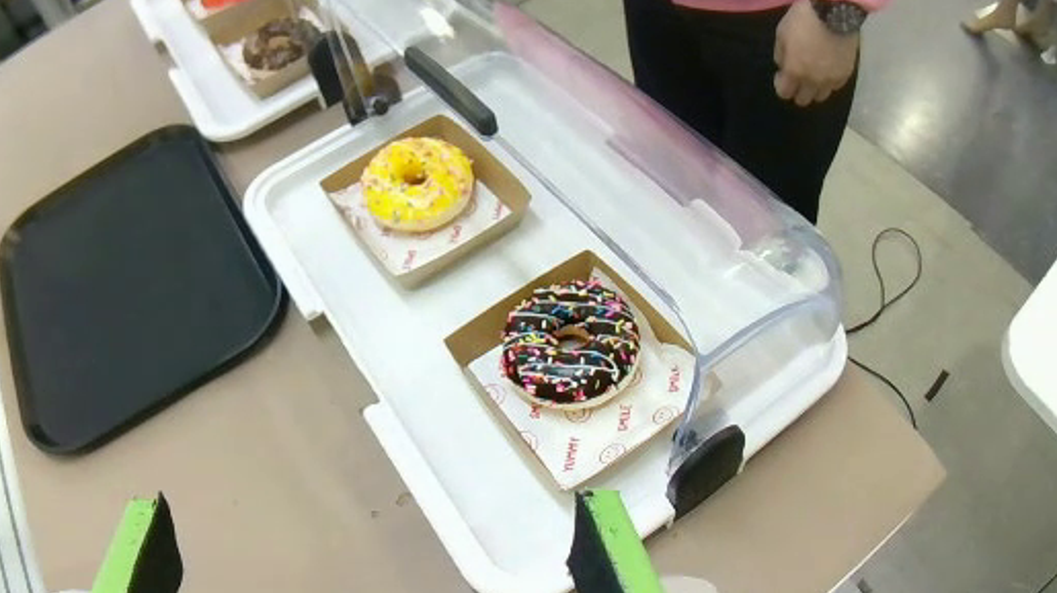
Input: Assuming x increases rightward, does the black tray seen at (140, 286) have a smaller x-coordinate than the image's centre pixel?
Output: yes
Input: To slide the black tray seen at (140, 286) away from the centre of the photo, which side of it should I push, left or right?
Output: right
